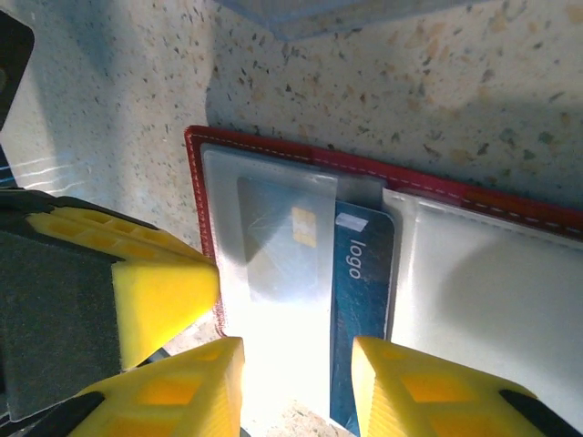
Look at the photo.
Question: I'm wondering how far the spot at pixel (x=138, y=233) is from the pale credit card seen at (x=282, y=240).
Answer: around 6.1 cm

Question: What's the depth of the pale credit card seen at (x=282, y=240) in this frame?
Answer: around 11.1 cm

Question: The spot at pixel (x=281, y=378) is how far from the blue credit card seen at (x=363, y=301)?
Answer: around 6.7 cm

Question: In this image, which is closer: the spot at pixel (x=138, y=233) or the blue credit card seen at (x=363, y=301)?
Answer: the blue credit card seen at (x=363, y=301)

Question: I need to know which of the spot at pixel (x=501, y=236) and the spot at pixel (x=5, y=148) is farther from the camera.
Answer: the spot at pixel (x=5, y=148)

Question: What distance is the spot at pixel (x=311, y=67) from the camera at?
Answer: around 9.1 cm

